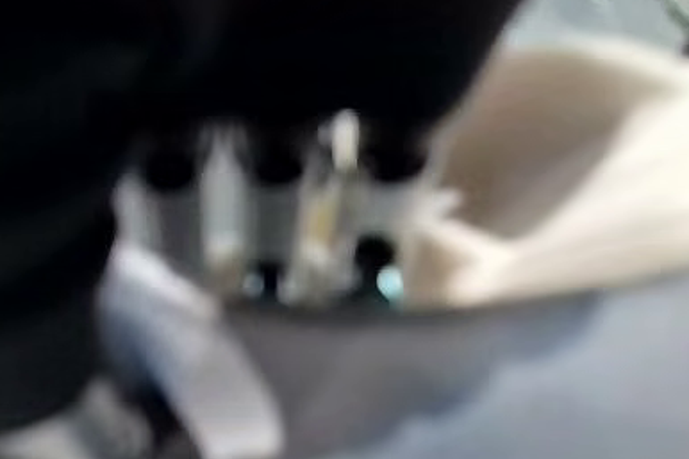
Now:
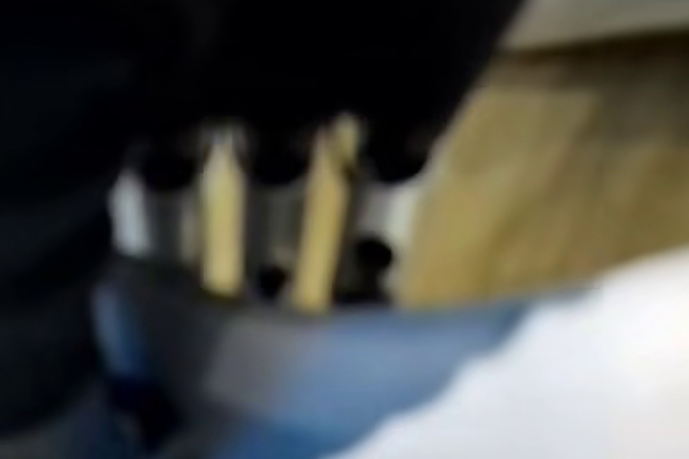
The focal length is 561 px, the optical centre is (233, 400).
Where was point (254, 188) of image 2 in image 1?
on the gripper
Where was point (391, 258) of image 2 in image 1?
on the gripper
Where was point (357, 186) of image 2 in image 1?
on the gripper
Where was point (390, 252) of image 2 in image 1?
on the gripper
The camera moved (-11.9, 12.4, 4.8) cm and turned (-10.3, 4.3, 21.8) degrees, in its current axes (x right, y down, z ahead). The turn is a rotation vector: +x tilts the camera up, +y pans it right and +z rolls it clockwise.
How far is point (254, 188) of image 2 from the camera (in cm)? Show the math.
Same point in image 1: it moves with the camera, so can't triangulate
Depth by eye ≈ 10.7 cm
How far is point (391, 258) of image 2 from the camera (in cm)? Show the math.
Same point in image 1: it moves with the camera, so can't triangulate
Depth by eye ≈ 11.7 cm
